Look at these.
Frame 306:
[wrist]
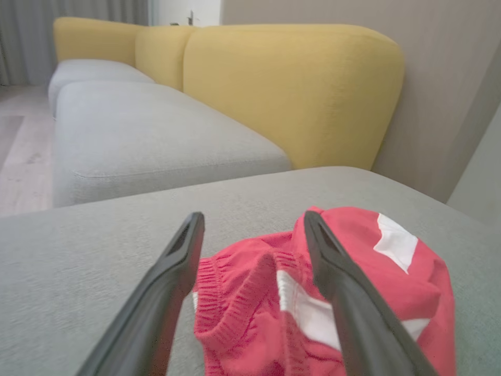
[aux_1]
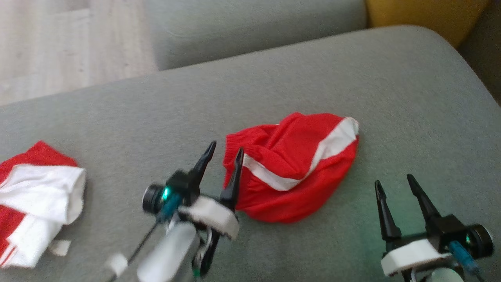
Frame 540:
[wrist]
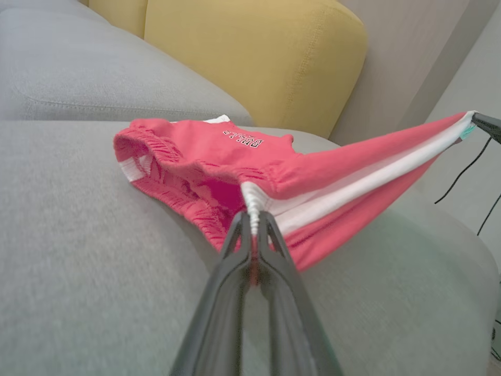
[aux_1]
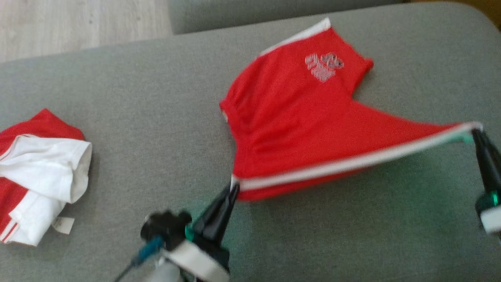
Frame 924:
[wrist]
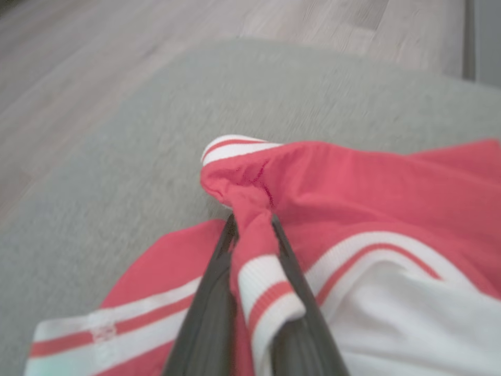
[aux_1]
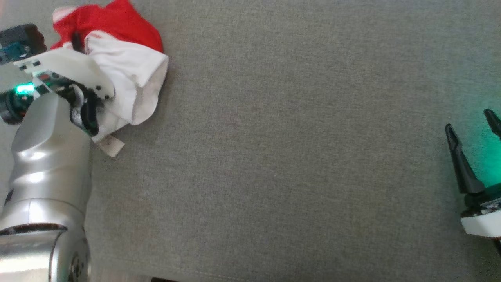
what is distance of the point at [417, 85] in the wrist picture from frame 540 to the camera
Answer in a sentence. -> The point at [417, 85] in the wrist picture from frame 540 lies at roughly 742 mm from the camera.
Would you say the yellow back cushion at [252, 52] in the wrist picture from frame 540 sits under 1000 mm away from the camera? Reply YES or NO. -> YES
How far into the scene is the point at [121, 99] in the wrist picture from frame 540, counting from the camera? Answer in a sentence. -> The point at [121, 99] in the wrist picture from frame 540 sits 505 mm from the camera.
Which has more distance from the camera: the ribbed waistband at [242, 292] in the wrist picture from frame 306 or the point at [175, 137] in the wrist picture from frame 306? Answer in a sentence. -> Ranking the point at [175, 137] in the wrist picture from frame 306 and the ribbed waistband at [242, 292] in the wrist picture from frame 306 by depth, the farther comes out as the point at [175, 137] in the wrist picture from frame 306.
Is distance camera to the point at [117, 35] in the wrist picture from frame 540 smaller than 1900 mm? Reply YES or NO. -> YES
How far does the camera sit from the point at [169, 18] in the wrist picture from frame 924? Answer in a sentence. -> Judging by eye, the point at [169, 18] in the wrist picture from frame 924 is 1053 mm from the camera.
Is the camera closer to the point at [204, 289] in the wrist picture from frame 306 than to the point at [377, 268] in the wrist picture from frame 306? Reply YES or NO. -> NO
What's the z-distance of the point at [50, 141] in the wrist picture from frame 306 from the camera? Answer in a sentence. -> Looking through the camera, the point at [50, 141] in the wrist picture from frame 306 is about 1433 mm away.
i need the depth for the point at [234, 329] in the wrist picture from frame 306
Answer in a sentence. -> Relative to the camera, the point at [234, 329] in the wrist picture from frame 306 sits at a depth of 151 mm.
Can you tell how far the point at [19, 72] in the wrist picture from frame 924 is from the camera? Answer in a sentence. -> The depth of the point at [19, 72] in the wrist picture from frame 924 is 883 mm.
